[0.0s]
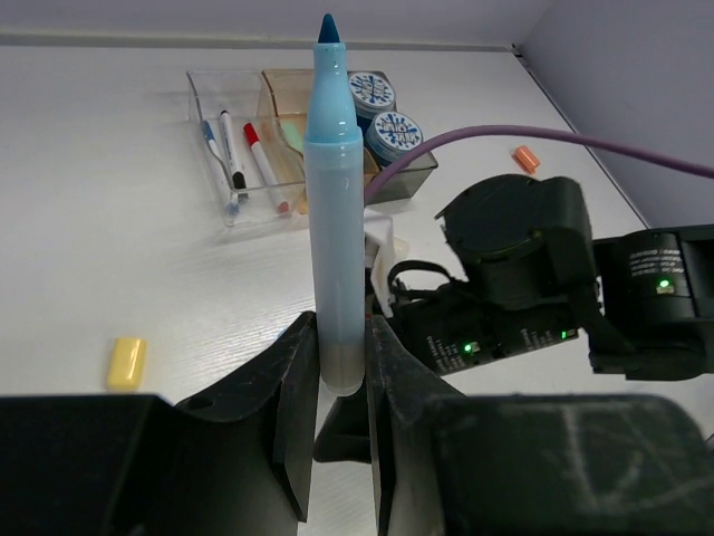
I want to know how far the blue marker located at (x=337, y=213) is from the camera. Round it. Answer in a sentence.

The blue marker located at (x=337, y=213) is at a depth of 11cm.

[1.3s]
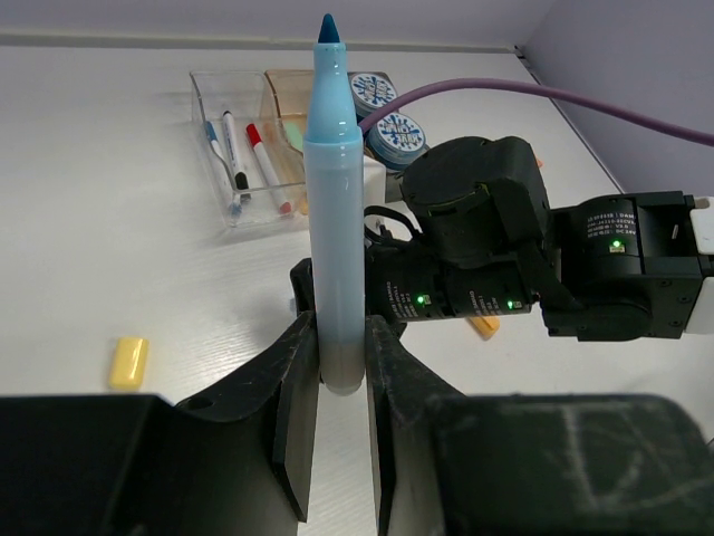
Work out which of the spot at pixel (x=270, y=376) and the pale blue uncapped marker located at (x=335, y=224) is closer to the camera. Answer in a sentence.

Comparing how far the spot at pixel (x=270, y=376) and the pale blue uncapped marker located at (x=335, y=224) are from the camera, the nearer is the spot at pixel (x=270, y=376).

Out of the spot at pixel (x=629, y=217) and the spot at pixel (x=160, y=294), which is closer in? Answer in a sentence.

Weighing the spot at pixel (x=629, y=217) against the spot at pixel (x=160, y=294) for camera distance, the nearer is the spot at pixel (x=629, y=217).

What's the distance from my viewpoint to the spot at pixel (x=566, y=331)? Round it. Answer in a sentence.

In camera coordinates, the spot at pixel (x=566, y=331) has a depth of 26cm.

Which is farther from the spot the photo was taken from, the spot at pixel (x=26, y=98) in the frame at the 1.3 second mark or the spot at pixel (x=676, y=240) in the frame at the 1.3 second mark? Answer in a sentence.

Of the pair the spot at pixel (x=26, y=98) in the frame at the 1.3 second mark and the spot at pixel (x=676, y=240) in the frame at the 1.3 second mark, the one farther out is the spot at pixel (x=26, y=98) in the frame at the 1.3 second mark.

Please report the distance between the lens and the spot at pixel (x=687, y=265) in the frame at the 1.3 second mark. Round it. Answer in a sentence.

The depth of the spot at pixel (x=687, y=265) in the frame at the 1.3 second mark is 22cm.

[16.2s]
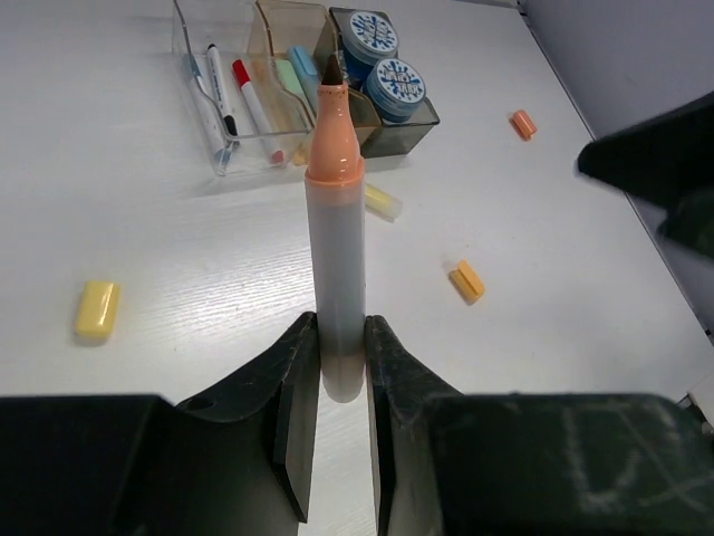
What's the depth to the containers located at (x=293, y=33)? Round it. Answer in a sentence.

The containers located at (x=293, y=33) appear at a camera distance of 47cm.

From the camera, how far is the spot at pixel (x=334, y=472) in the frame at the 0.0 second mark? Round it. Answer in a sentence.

The depth of the spot at pixel (x=334, y=472) in the frame at the 0.0 second mark is 36cm.

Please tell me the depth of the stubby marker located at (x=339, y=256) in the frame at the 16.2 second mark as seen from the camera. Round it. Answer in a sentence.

The stubby marker located at (x=339, y=256) in the frame at the 16.2 second mark sits 12cm from the camera.

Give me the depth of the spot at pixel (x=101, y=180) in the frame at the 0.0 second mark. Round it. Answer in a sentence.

Judging by eye, the spot at pixel (x=101, y=180) in the frame at the 0.0 second mark is 42cm from the camera.

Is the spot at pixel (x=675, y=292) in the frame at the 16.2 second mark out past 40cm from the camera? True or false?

true

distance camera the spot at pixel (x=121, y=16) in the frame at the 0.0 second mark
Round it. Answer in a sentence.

The distance between the camera and the spot at pixel (x=121, y=16) in the frame at the 0.0 second mark comes out to 53cm.

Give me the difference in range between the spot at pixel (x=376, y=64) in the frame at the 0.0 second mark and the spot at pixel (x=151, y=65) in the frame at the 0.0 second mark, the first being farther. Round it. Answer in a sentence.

With the spot at pixel (x=151, y=65) in the frame at the 0.0 second mark set to zero depth, the spot at pixel (x=376, y=64) in the frame at the 0.0 second mark sits at 16cm.

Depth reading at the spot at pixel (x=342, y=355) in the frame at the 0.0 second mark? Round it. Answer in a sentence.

The depth of the spot at pixel (x=342, y=355) in the frame at the 0.0 second mark is 13cm.

